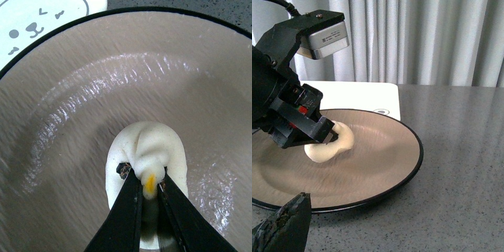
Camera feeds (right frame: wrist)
Ignoring sideways offset, the bun at pixel [333, 147] is ahead of the fingertips along the gripper's axis by 17.2 cm.
Measured from the fingertips, the black-rimmed plate at pixel [383, 161] is 20.0 cm away.
For alignment with the bun at pixel [333, 147], the direction of travel is left.
